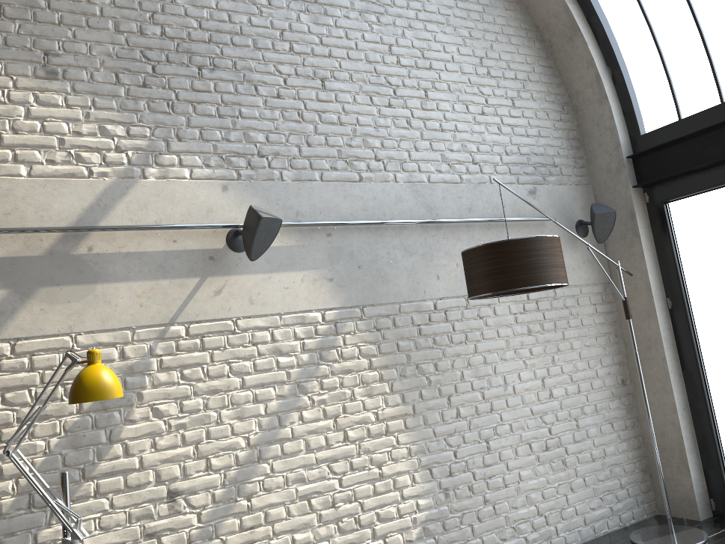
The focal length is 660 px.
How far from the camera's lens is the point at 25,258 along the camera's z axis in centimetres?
319

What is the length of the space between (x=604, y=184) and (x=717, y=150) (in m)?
0.89

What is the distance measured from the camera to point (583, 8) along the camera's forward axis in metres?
5.07

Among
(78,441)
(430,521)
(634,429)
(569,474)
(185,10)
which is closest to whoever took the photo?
(78,441)

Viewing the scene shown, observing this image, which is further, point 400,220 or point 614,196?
point 614,196

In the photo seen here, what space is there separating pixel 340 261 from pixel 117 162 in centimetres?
139

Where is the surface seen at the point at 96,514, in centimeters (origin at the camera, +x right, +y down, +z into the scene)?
(-125, 113, 318)

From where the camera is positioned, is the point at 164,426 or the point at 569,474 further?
the point at 569,474

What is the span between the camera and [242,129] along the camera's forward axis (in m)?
3.87

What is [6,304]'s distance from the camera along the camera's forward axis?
3.12 m

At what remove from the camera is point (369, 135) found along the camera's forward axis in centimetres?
431

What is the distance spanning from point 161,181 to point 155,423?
126cm

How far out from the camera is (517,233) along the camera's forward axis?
4.80 m

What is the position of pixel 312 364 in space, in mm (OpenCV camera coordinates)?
(-288, 530, 3849)

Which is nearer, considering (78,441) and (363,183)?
(78,441)

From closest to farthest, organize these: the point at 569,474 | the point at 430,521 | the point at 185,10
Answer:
the point at 185,10
the point at 430,521
the point at 569,474

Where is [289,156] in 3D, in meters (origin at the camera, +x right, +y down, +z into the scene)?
(-0.45, -0.71, 3.99)

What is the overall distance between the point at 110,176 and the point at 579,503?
371cm

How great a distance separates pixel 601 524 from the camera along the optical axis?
4.72 m

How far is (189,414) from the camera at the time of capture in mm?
3464

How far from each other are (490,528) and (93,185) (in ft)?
10.2

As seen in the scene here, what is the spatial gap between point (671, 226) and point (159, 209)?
143 inches

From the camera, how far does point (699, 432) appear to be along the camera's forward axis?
4.82 m
